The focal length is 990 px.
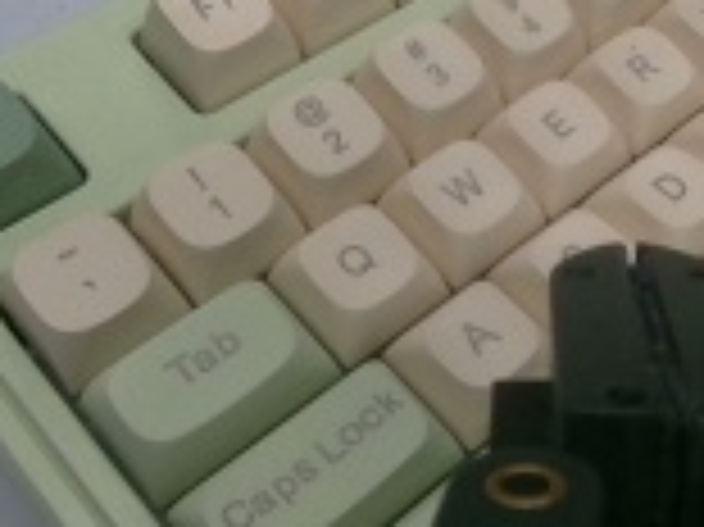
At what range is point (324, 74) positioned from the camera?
0.508ft

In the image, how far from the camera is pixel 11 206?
14.1 centimetres

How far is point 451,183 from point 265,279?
0.03 metres

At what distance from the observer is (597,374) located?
72 millimetres

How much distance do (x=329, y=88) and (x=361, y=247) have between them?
0.03m

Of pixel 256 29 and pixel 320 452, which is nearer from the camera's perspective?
pixel 320 452

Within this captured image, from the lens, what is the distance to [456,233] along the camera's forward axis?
5.33 inches

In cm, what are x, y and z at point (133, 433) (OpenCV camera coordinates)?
(-2.5, 2.0, 12.1)

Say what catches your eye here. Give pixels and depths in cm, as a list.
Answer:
- keyboard [315, 20]: 15.6 cm

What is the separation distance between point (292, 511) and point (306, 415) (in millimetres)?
13

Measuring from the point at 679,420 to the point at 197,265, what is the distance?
0.08m

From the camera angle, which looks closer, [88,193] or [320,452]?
[320,452]

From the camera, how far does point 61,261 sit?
0.13 m

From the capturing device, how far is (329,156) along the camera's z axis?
14.0cm

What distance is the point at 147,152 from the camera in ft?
0.49

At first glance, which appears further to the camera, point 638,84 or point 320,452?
point 638,84

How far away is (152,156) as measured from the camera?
0.488 ft

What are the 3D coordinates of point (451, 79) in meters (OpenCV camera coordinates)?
(0.015, -0.027, 0.147)
